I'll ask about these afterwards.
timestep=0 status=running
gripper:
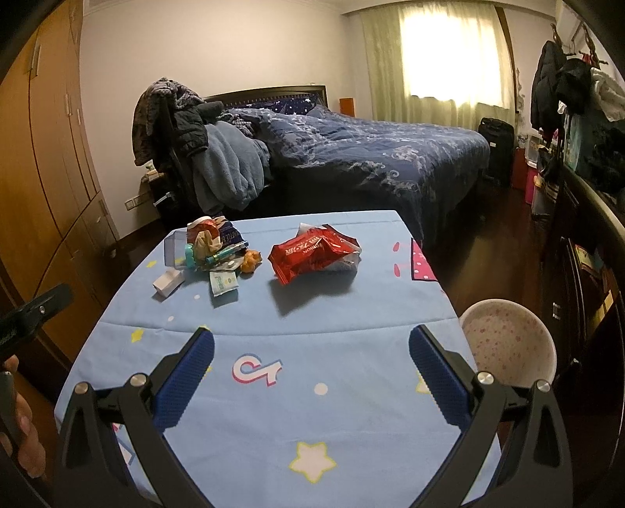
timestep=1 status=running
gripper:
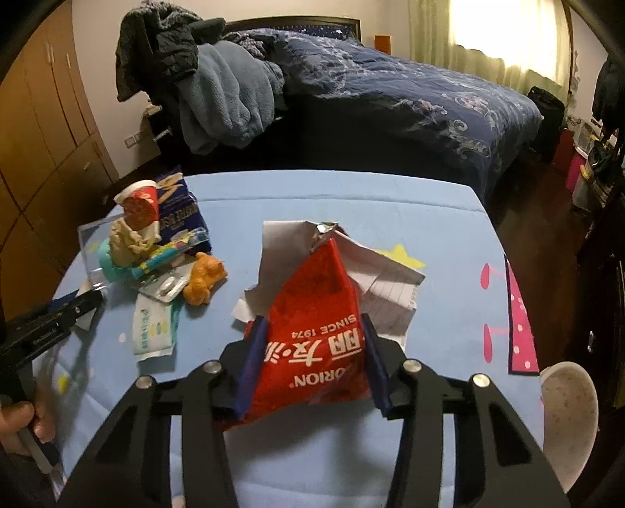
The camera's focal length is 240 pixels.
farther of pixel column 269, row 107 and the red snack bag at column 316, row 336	Pixel column 269, row 107
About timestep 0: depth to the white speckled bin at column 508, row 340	36.0 centimetres
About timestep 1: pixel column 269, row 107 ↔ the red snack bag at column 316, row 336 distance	71.5 centimetres
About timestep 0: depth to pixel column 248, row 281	35.9 centimetres
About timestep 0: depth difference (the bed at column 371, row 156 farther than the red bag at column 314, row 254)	41.2 centimetres
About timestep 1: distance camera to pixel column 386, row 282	13.6 centimetres
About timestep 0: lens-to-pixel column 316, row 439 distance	16.7 centimetres
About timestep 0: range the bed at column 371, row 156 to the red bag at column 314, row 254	56.1 centimetres
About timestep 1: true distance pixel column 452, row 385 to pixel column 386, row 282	7.7 centimetres
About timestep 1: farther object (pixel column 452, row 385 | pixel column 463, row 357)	Pixel column 463, row 357
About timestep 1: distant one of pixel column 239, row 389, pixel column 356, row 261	Pixel column 356, row 261
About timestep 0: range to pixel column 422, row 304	28.2 centimetres
